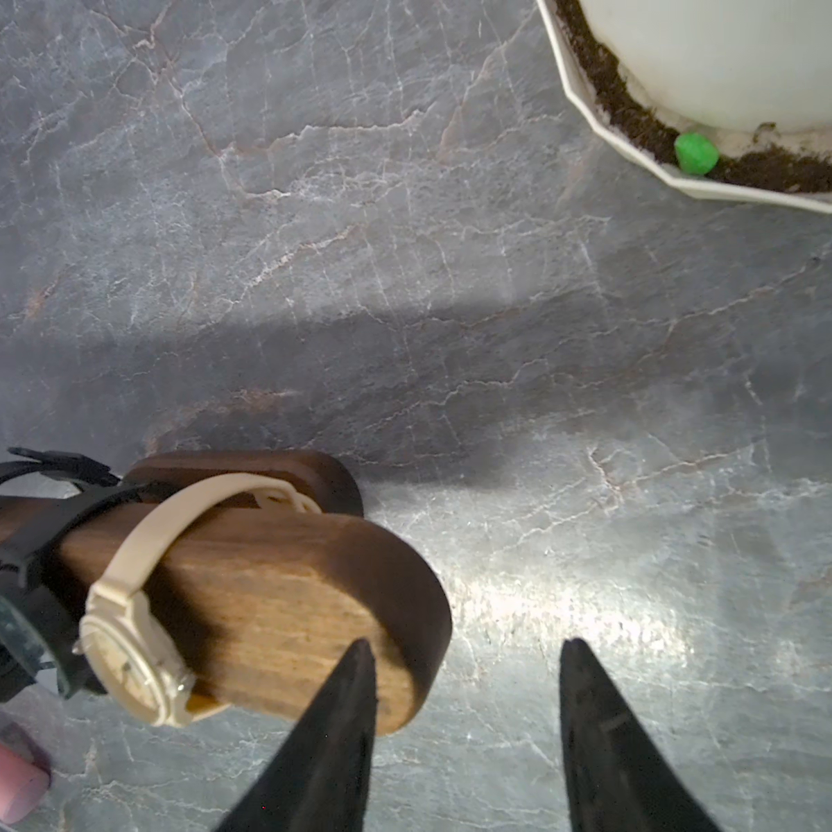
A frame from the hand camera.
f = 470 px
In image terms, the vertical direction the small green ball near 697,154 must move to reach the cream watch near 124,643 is down.
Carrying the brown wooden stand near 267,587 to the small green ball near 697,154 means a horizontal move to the right in the frame.
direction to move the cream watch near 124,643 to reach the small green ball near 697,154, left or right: right
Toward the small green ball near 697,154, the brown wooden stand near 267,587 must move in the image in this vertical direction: up.
